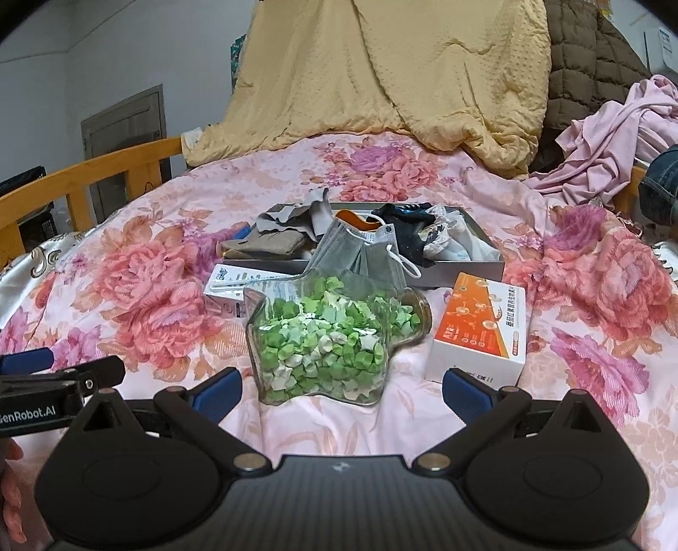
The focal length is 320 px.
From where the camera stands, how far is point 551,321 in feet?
0.895

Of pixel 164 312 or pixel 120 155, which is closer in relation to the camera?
pixel 164 312

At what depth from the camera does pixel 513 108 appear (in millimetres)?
629

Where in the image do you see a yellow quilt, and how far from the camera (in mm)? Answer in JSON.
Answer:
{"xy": [381, 72], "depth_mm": 831}

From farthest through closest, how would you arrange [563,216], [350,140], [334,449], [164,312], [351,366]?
[350,140]
[563,216]
[164,312]
[351,366]
[334,449]

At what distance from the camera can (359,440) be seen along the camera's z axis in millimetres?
201

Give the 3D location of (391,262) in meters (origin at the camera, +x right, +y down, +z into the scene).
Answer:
(0.046, -0.030, 0.292)

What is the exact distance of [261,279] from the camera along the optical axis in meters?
0.331

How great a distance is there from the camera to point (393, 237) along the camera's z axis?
32.9cm

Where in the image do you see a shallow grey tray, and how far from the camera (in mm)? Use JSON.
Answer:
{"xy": [487, 265], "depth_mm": 339}

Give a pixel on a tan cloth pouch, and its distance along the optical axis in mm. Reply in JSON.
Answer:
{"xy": [264, 246], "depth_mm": 353}

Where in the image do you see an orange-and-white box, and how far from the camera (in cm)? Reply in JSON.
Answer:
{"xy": [481, 331], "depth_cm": 23.7}

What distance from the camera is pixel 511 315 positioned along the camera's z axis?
0.254 m

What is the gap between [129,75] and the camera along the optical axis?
1.208m

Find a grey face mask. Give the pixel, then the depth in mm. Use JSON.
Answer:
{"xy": [360, 254], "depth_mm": 308}

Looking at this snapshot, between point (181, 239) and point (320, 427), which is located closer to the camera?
point (320, 427)

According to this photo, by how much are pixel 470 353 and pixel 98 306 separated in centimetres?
38.1

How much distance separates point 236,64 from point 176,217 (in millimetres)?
1167

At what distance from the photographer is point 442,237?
32.5 cm

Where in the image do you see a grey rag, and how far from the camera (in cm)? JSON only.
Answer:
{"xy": [296, 218], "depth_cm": 39.5}

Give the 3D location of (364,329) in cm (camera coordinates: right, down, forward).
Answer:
(1.6, 2.6, 23.6)

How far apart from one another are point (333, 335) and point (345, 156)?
25.96 inches

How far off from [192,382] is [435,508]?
24.8cm
